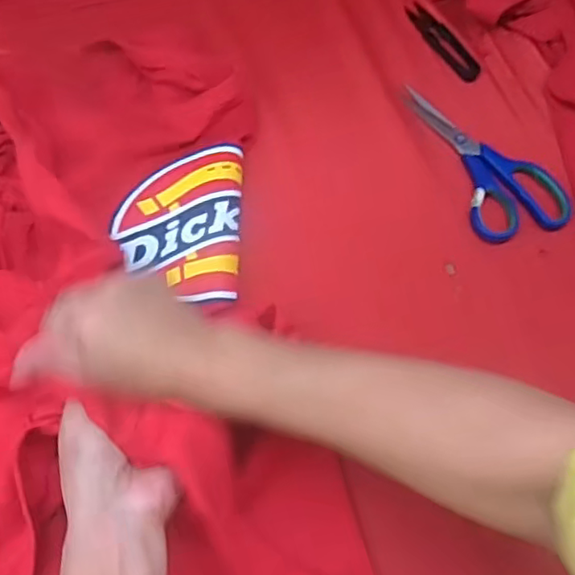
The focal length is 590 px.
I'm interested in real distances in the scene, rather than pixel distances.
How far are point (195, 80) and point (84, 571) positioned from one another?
15.77 inches

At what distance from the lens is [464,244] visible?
0.509m

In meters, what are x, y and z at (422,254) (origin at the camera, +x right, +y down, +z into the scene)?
(0.109, -0.025, 0.505)

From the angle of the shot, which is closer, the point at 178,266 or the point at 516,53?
the point at 178,266

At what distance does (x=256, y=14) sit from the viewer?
0.571 m

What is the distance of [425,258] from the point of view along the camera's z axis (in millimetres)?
502

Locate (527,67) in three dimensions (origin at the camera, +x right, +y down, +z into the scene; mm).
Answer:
(216, -198, 584)

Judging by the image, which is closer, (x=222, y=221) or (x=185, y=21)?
(x=222, y=221)

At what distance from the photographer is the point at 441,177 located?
528mm

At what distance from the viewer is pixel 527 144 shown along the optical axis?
1.843ft

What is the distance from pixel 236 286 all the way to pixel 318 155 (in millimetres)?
162

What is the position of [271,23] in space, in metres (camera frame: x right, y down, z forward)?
(-0.018, -0.244, 0.571)

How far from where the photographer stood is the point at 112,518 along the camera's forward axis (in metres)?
0.313

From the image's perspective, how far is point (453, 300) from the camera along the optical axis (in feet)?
1.619

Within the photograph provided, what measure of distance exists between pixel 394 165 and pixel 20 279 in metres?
0.329

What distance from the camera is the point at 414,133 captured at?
544 mm

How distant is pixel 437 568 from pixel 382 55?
45.2 cm

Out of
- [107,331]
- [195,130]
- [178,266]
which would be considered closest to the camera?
[107,331]

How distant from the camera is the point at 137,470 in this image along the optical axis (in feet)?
1.126

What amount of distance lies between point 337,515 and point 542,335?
0.721 ft

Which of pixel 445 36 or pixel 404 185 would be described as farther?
pixel 445 36

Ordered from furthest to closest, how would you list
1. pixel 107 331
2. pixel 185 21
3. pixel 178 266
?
1. pixel 185 21
2. pixel 178 266
3. pixel 107 331

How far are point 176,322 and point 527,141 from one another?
0.381 m
